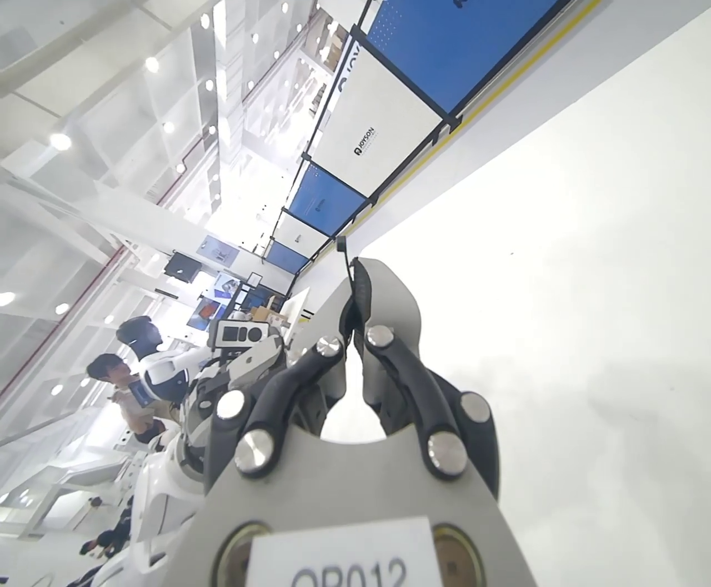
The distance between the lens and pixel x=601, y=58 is 108 centimetres.
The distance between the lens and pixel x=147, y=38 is 270 centimetres.
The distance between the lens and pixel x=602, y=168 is 27 centimetres.
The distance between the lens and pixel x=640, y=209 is 22 centimetres.
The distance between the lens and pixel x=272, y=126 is 494 centimetres.
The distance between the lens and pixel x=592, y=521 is 16 centimetres.
